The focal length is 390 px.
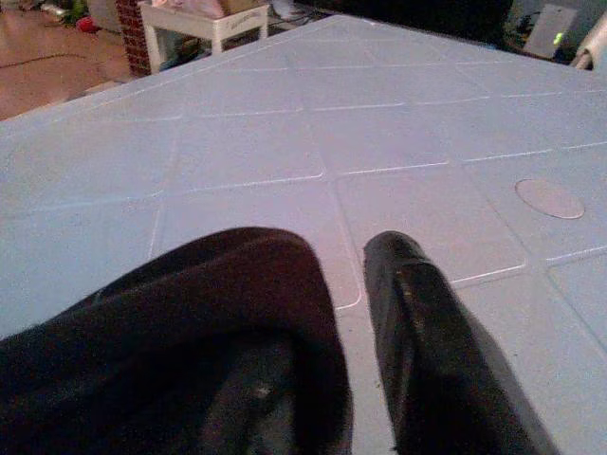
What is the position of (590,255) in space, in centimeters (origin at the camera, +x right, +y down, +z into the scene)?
(17.2, 1.9, 23.0)

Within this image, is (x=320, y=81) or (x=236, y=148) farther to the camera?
(x=320, y=81)

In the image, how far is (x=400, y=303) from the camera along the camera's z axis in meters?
0.069

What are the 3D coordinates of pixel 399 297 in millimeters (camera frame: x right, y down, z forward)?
(18, 13, 70)

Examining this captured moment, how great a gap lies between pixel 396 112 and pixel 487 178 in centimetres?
11.1

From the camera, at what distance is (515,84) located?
1.469 ft

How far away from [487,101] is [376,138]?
0.163 m

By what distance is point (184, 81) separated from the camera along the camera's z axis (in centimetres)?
36.6

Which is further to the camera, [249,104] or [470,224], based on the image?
[249,104]

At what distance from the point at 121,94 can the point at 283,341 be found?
341 mm

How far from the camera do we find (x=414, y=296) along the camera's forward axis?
0.068 metres

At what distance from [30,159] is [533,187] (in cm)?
35.4

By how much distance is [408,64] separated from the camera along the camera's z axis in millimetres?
462

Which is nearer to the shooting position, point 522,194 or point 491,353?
point 491,353

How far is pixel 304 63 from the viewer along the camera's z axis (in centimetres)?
43.7

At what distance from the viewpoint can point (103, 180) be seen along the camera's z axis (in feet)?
0.797

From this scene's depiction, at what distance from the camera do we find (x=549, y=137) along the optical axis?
0.349 meters

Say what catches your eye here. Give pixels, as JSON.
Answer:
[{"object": "garment", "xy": [179, 342]}]
